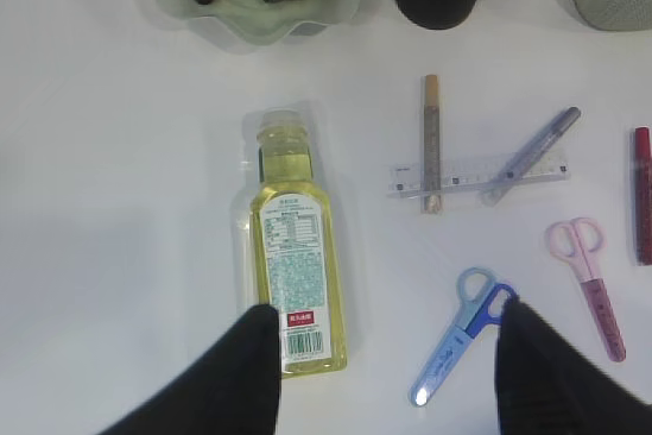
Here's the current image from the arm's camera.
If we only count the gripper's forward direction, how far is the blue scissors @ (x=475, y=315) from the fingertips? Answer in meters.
0.307 m
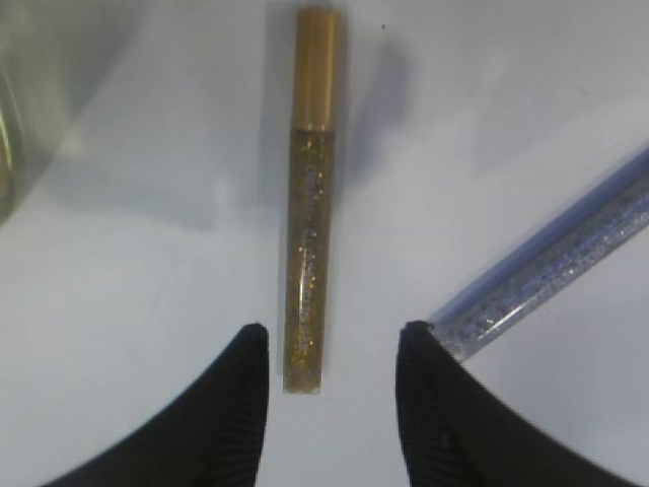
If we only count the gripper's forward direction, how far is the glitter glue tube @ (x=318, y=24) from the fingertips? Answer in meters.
0.045 m
